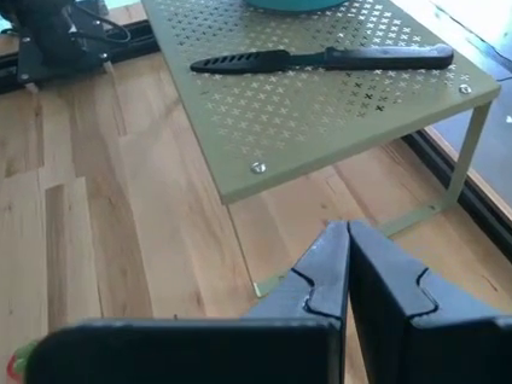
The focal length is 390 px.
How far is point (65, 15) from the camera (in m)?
0.555
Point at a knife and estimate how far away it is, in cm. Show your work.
Position in the image: (370, 58)
Opposite edges: (191, 64), (453, 56)
Size in the image = sqrt((453 - 191)^2 + (64 - 56)^2) = 262 px
True size ≈ 21.6 cm
Distance from the camera = focal length * true size / size in the image = 390 * 21.6 / 262 = 32.2 cm
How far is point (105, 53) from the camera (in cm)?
58.3
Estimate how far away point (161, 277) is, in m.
0.369
